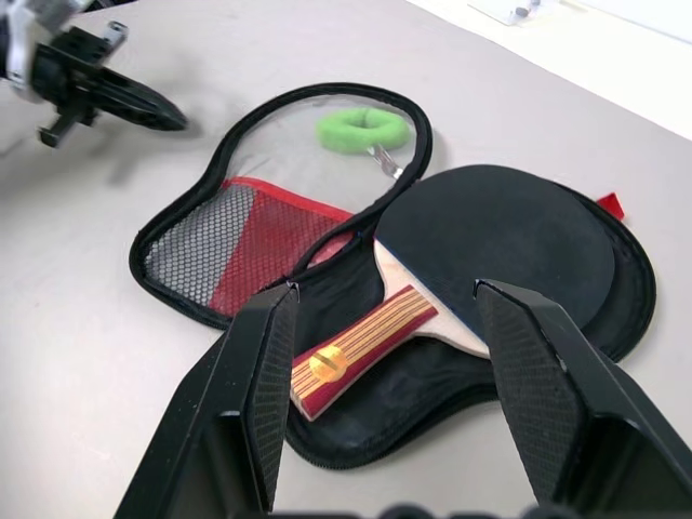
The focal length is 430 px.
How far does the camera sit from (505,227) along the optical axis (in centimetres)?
30.2

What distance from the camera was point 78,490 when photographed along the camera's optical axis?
0.684 ft

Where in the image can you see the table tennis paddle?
[475, 253]

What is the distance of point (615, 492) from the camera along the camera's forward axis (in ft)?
0.207

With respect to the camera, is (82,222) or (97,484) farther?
(82,222)

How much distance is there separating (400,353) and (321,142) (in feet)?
0.685

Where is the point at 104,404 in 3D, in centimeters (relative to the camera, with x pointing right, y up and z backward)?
(-13.1, -8.0, -23.4)

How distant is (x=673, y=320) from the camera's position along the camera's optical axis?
0.894 ft

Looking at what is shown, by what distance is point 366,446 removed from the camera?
0.708 ft

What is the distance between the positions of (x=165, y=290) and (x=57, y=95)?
0.185 m

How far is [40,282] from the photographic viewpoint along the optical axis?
0.928 feet

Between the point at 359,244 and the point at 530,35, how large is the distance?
0.424 m

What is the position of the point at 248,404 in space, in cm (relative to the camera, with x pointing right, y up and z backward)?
(-1.4, -2.1, -6.3)

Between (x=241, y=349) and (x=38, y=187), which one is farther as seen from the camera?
(x=38, y=187)

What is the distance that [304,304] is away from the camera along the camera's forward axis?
10.37 inches

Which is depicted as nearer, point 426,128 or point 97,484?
point 97,484

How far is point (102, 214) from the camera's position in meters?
0.322
